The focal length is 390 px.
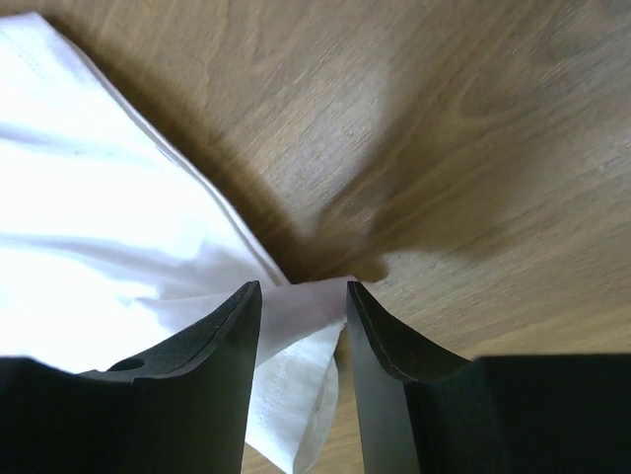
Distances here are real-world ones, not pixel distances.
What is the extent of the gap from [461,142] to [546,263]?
2.08 inches

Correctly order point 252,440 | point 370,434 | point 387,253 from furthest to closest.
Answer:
point 252,440 > point 387,253 > point 370,434

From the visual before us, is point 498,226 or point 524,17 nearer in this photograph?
point 524,17

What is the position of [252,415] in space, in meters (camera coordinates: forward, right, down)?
(0.175, -0.030, 0.080)

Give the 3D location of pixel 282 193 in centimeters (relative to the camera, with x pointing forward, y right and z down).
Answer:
(16.2, -1.5, -1.9)

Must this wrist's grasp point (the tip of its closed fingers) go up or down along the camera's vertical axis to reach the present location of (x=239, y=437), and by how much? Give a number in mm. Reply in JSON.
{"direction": "down", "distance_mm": 36}

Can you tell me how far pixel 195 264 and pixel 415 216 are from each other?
112 mm

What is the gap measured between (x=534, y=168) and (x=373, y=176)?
5.3cm

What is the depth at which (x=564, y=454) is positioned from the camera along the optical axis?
29mm

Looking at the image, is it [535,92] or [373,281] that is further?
[373,281]

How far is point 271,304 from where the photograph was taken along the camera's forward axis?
159 mm

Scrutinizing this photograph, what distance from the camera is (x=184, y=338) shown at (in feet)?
0.301

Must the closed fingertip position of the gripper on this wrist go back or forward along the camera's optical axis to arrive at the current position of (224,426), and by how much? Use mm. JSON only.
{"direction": "back", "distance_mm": 57}

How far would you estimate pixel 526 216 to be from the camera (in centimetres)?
12.9

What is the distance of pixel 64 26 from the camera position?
0.525 ft

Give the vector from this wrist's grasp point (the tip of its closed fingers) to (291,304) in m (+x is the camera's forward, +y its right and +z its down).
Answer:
(0.011, -0.005, 0.007)

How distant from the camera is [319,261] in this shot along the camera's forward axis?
172mm

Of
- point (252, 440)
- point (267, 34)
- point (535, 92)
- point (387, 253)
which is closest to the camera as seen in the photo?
point (535, 92)

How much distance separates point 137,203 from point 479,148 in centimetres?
15.8

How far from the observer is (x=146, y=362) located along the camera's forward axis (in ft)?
0.246

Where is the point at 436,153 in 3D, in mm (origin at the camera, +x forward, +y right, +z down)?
(130, 40, -29)

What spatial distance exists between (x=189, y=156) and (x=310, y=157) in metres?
0.058

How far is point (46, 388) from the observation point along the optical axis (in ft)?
0.127

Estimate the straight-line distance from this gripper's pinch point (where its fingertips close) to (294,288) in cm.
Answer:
1.4

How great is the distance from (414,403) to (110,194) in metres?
0.192

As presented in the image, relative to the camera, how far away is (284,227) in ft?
0.558
